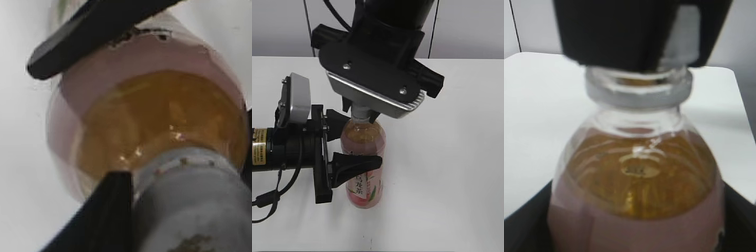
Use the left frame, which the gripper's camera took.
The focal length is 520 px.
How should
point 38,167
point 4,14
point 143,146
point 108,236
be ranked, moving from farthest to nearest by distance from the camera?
point 38,167 → point 4,14 → point 143,146 → point 108,236

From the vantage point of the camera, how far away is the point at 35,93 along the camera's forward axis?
322 millimetres

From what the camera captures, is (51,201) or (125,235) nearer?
(125,235)

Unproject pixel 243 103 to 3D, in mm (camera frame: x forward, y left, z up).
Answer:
(159, -37, 7)

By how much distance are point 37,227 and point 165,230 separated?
0.260 metres

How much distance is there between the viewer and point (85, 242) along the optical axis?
91 mm

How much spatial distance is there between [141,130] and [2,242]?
0.790ft

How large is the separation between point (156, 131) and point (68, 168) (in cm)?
3.0

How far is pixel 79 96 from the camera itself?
15.0cm

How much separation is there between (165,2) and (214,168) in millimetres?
57

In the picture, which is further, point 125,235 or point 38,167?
point 38,167

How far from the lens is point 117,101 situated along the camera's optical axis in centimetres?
14.1

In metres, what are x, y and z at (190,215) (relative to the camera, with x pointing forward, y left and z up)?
(0.104, -0.013, -0.018)

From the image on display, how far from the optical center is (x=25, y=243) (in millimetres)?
355

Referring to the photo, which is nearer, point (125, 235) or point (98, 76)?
point (125, 235)

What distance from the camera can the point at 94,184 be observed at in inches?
5.68

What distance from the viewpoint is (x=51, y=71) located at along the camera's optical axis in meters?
0.164

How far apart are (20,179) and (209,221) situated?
249 mm

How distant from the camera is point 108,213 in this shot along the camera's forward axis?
10.1 cm

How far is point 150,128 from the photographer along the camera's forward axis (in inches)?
5.42

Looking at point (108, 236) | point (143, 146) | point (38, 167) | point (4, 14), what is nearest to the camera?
point (108, 236)

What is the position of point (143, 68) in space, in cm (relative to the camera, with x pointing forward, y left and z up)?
(14.4, -0.5, 1.6)
